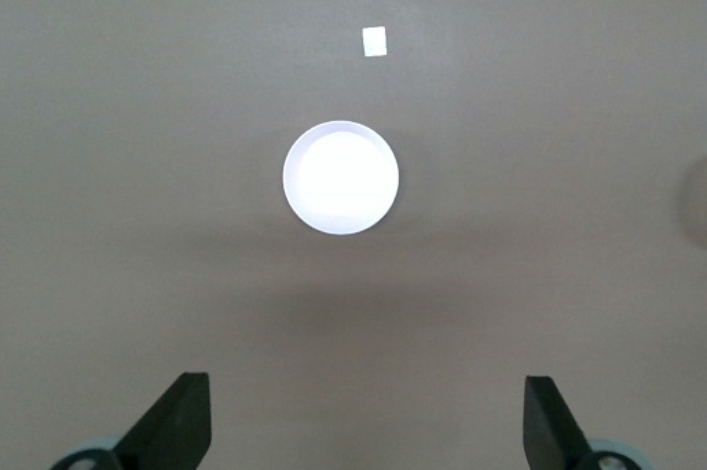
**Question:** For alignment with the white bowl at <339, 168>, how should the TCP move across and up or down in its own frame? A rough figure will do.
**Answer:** It's 6 centimetres to the left and 4 centimetres up.

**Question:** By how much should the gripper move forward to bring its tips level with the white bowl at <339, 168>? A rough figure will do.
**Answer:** Estimated 43 centimetres.

